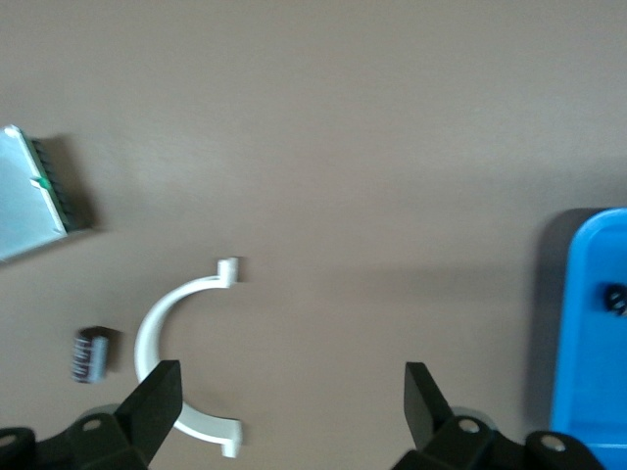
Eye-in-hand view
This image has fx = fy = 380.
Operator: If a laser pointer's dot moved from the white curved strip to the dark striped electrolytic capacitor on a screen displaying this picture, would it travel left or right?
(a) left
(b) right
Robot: a
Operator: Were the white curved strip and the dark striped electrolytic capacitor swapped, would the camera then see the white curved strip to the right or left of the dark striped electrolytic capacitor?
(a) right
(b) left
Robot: b
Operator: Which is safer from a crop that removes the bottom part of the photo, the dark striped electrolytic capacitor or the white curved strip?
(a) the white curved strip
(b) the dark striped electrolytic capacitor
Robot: b
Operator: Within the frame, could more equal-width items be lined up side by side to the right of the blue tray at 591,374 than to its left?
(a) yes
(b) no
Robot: b
